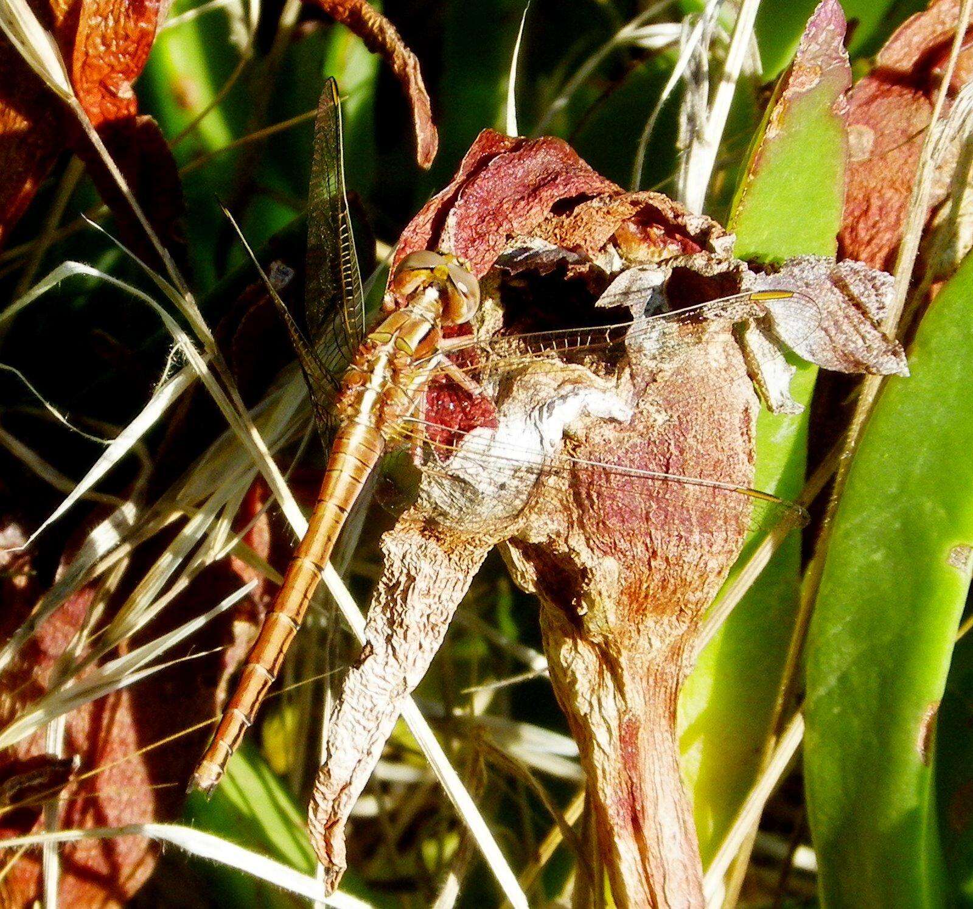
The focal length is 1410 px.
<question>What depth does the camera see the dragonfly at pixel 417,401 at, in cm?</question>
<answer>Maybe 10.6 centimeters.</answer>
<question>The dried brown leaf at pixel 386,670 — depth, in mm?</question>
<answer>About 93 millimeters from the camera.</answer>
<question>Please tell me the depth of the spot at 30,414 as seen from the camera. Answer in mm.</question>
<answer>Looks like 117 millimeters.</answer>
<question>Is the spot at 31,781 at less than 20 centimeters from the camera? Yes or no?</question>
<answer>yes</answer>
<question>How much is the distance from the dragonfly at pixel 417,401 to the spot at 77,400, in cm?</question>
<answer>Roughly 3.0 centimeters in a straight line.</answer>
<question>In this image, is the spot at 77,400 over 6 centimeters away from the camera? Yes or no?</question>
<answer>yes</answer>
